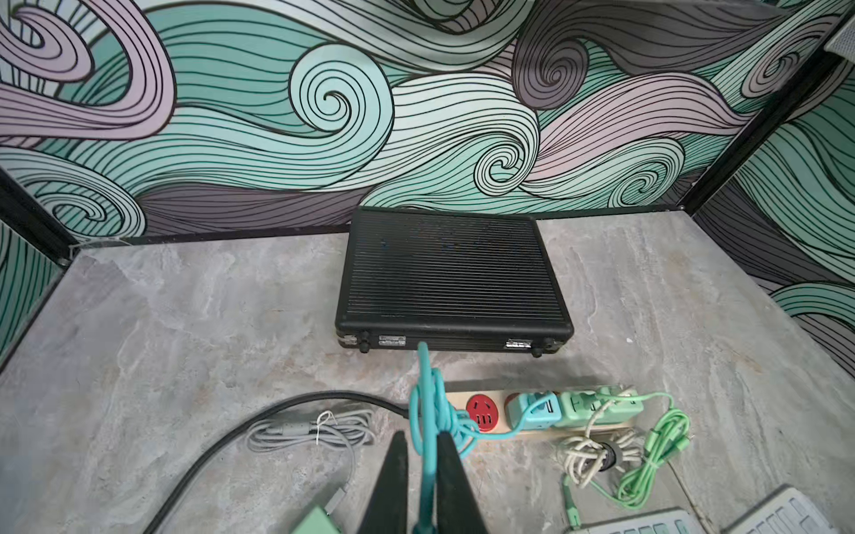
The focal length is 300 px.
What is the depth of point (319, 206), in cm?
52.3
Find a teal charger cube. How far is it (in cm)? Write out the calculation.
Location: (544, 416)
Endpoints: (506, 412), (559, 409)
Span in pixels = sqrt((559 - 506)^2 + (412 - 409)^2) = 53 px
Actual span ≈ 5.2 cm
Depth = focal length * actual span / span in pixels = 300 * 5.2 / 53 = 29.4 cm
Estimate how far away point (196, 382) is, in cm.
35.4
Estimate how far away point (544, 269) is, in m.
0.425
